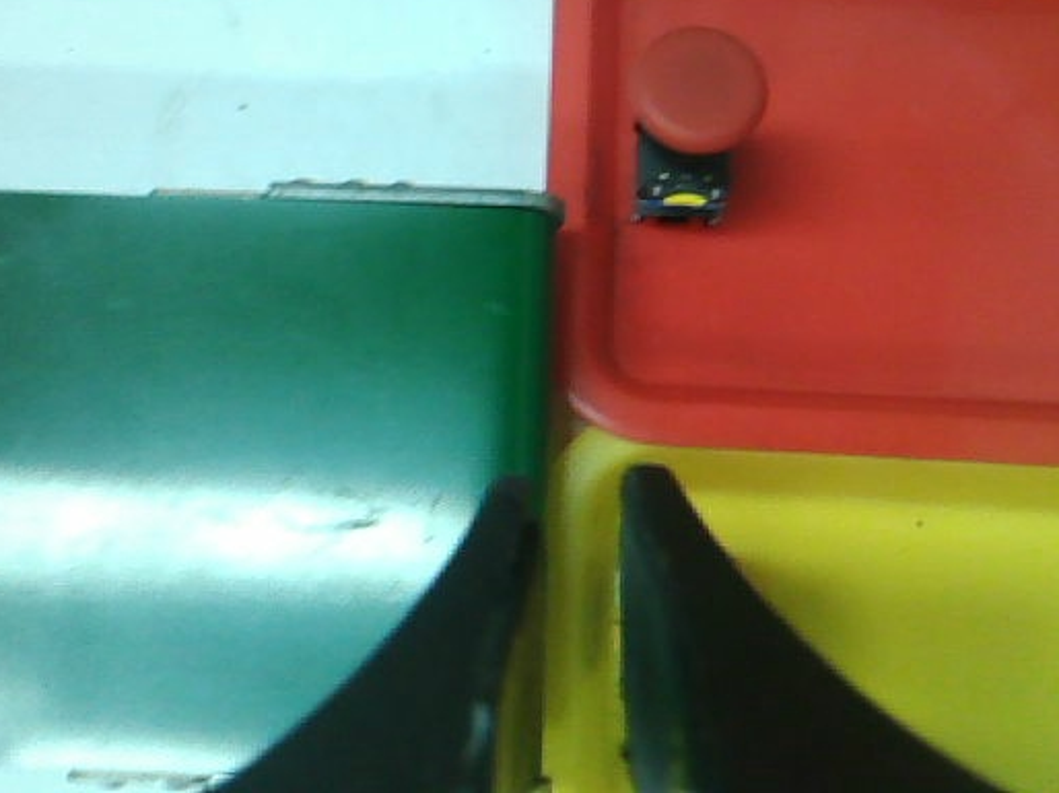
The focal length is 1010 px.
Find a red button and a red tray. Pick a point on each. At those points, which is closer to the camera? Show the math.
Red button: pixel (697, 81), depth ≈ 28.6 cm
Red tray: pixel (973, 258), depth ≈ 34.6 cm
Compare the depths: 28.6 < 34.6
Answer: red button
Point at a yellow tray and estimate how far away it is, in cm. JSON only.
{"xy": [1041, 616], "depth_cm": 31.5}
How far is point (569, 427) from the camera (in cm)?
30.6
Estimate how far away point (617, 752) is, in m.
0.30
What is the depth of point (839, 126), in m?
0.36
